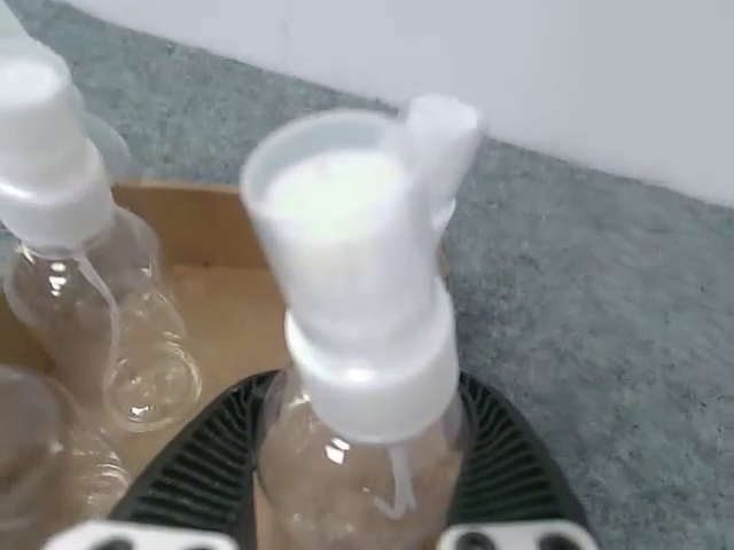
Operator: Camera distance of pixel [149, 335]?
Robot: About 21.3 centimetres from the camera.
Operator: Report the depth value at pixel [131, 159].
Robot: Roughly 27.4 centimetres from the viewpoint.
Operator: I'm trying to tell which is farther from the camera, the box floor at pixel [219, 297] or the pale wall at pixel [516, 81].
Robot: the pale wall
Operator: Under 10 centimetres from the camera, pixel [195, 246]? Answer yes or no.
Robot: no
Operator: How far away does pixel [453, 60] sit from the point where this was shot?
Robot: Looks like 31.4 centimetres.
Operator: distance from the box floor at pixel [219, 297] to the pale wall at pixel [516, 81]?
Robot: Approximately 21.6 centimetres.
